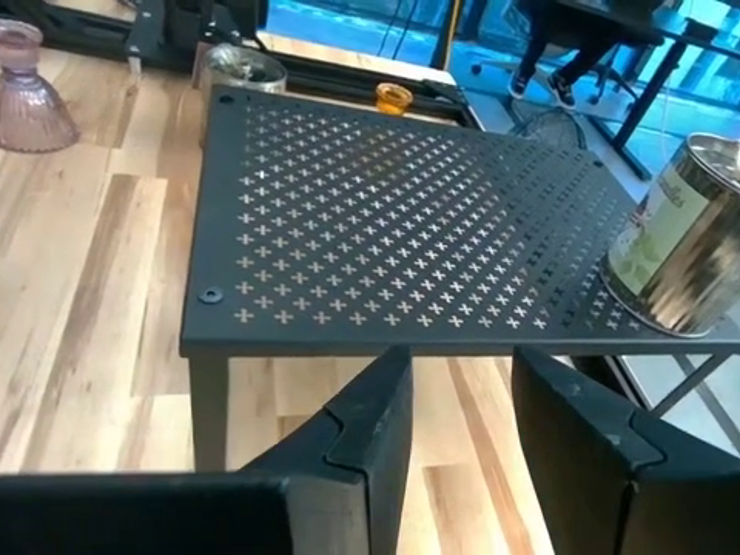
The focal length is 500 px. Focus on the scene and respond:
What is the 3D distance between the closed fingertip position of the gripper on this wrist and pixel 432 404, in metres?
0.273

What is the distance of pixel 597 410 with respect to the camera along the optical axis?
0.228 feet

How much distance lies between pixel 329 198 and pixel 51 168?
0.305 meters

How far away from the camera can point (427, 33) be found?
11.593 ft

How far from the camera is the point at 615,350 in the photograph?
261 millimetres

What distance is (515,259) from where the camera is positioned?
285 millimetres

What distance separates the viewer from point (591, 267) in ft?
0.977

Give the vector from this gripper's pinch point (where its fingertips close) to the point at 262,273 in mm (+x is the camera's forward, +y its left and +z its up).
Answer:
(125, 70, 21)

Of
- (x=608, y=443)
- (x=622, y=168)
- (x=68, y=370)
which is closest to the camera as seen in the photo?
(x=608, y=443)

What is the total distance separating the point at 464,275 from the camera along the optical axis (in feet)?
0.873

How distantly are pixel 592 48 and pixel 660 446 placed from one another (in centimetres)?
327.1

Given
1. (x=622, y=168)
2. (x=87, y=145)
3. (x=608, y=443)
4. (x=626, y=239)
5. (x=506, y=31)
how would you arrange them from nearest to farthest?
(x=608, y=443)
(x=626, y=239)
(x=87, y=145)
(x=622, y=168)
(x=506, y=31)

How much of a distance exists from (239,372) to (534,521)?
0.726 ft

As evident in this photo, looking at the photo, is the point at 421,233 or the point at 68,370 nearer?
the point at 421,233

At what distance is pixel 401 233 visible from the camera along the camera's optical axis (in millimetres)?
278

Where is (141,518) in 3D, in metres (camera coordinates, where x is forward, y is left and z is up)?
(0.036, 0.016, -0.017)

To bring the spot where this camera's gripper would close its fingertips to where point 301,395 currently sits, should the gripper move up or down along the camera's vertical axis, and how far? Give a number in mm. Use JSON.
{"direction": "down", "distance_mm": 62}

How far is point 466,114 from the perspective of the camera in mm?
714

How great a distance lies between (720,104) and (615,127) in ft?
4.570

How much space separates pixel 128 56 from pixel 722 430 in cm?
189.8

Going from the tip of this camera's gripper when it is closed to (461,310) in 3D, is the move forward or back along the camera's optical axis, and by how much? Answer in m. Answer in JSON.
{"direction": "forward", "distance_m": 0.138}

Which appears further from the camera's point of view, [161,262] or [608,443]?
[161,262]

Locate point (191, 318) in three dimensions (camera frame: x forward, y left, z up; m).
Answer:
(0.206, 0.070, -0.016)

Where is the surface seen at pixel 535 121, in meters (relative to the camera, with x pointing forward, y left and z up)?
(2.895, -0.994, 0.936)

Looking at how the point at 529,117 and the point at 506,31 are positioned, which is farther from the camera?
the point at 506,31

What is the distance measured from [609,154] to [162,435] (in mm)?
3234

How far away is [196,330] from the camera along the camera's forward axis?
8.00 inches
